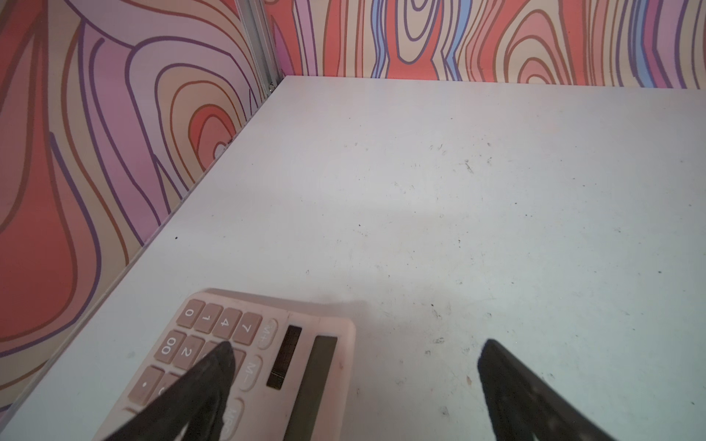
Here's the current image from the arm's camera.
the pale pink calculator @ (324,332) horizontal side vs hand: left
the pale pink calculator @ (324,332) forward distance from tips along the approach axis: 5 centimeters
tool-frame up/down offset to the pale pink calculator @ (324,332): down 4 centimeters
